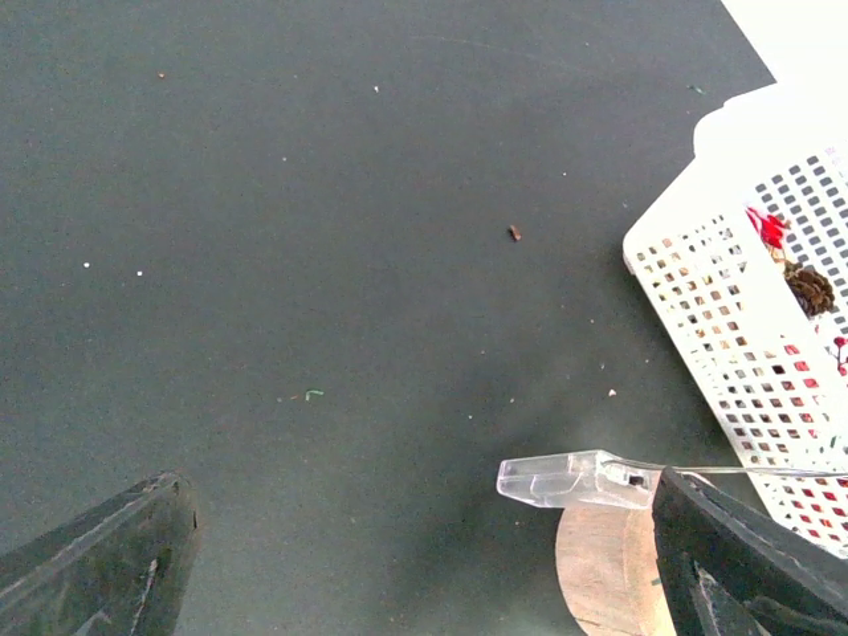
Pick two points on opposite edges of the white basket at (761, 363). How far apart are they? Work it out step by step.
Physical size ~ 23.0 cm
Opposite edges: (736, 98), (736, 451)
Size in the image = 451 - 98 = 353 px
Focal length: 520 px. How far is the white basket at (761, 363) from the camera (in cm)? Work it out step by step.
Depth = focal length * physical size / size in the image = 520 * 23.0 / 353 = 33.9 cm
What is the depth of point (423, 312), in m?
0.292
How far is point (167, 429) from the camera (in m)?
0.219
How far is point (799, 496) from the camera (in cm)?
32.6
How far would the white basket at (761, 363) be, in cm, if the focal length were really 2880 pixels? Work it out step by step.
Depth = focal length * physical size / size in the image = 2880 * 23.0 / 353 = 187.6 cm
